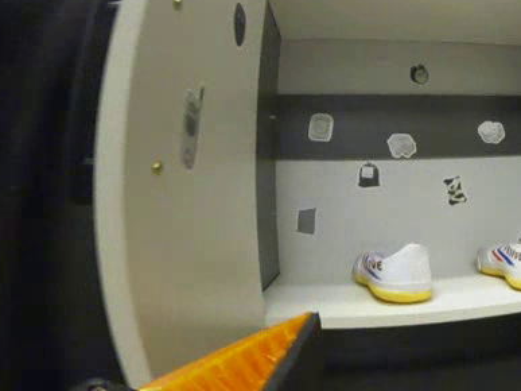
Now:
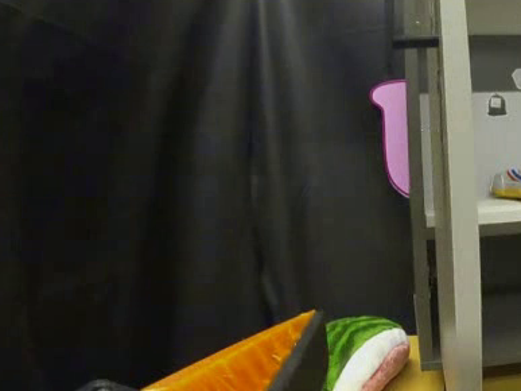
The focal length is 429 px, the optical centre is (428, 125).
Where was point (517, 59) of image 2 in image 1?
[398, 123]
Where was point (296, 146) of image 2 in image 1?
hidden
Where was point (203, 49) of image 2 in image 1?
[74, 98]
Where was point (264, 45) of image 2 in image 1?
hidden
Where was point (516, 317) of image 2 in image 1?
out of view
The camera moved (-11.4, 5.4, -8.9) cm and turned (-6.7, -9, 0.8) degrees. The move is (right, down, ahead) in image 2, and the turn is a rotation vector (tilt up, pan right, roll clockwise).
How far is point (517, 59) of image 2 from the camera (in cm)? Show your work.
Same point in image 1: (398, 123)
Lens distortion: too large to triangulate
Depth by eye ~ 76.9 cm
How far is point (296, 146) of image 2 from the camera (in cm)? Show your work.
Same point in image 1: hidden, so can't triangulate
Depth by eye ~ 95.9 cm
